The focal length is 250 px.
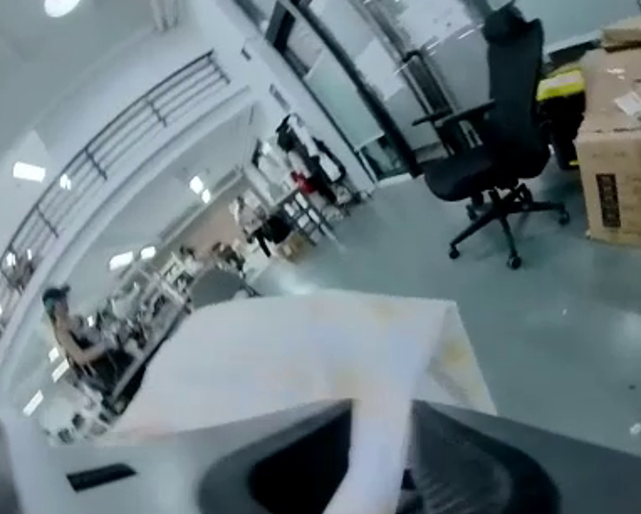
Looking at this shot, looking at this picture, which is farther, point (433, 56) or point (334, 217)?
point (334, 217)

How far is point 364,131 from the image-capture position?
3.256 m

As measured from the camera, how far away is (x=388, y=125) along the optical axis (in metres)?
2.739

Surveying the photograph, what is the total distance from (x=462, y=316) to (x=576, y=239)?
68.2 centimetres

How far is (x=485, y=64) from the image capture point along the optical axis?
4.607 feet

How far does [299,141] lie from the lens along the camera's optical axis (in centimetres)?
343.5

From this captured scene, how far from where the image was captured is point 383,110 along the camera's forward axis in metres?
2.674

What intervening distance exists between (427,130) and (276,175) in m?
3.355

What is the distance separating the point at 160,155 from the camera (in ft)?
12.848

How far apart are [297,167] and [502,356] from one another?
146.24 inches

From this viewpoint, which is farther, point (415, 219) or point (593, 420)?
point (415, 219)

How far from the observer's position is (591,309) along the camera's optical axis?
1.864 ft

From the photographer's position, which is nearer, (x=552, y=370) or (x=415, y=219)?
(x=552, y=370)

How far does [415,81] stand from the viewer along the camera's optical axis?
2020 millimetres

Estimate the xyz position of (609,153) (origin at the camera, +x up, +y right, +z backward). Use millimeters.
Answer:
(381, 926, -472)

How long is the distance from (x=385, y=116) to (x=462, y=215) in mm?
1731

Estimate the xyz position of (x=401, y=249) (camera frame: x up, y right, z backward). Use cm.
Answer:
(6.3, 61.6, -187.6)

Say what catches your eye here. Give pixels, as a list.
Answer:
- cloth [358, 493]
